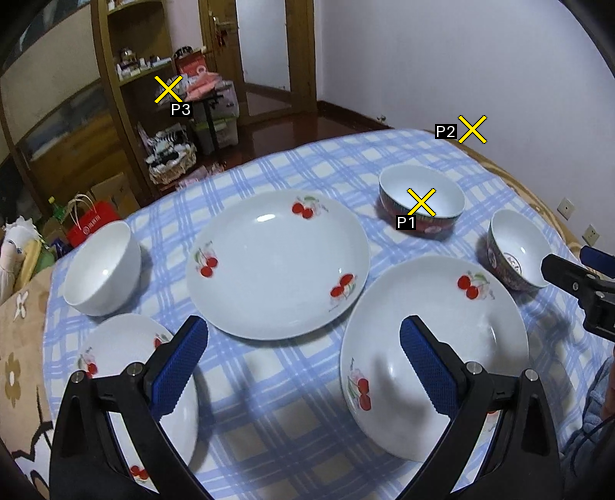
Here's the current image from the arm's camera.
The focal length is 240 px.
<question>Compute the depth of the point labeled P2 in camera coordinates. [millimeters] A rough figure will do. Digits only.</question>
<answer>895</answer>
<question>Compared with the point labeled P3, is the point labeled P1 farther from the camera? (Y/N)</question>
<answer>N</answer>
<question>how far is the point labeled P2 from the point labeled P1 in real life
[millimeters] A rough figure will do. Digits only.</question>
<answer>1117</answer>
